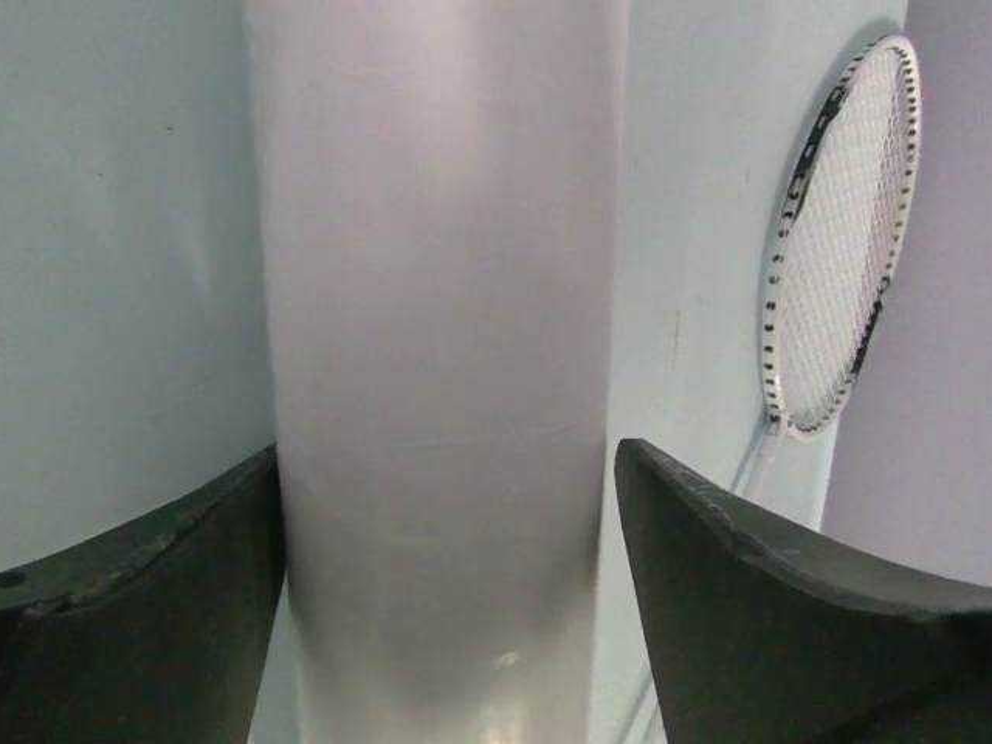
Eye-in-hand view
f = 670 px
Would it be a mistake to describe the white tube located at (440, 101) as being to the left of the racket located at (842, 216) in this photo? No
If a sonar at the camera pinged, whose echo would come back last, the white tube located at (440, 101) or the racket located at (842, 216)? The racket
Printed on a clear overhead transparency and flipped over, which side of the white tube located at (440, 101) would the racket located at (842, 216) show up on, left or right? Left
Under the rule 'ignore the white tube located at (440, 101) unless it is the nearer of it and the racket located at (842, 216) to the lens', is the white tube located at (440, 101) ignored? No
